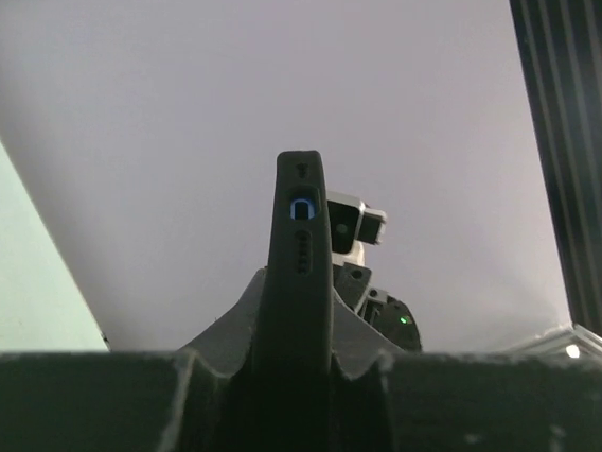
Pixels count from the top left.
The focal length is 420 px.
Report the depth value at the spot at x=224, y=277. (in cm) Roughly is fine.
Approx. 84cm.
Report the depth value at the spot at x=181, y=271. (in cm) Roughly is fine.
Approx. 83cm.
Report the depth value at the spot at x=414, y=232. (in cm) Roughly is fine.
Approx. 86cm.
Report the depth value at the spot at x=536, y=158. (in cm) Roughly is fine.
Approx. 85cm.
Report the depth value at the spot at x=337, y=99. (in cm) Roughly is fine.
Approx. 78cm.
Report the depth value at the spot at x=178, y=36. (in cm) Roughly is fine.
Approx. 73cm.
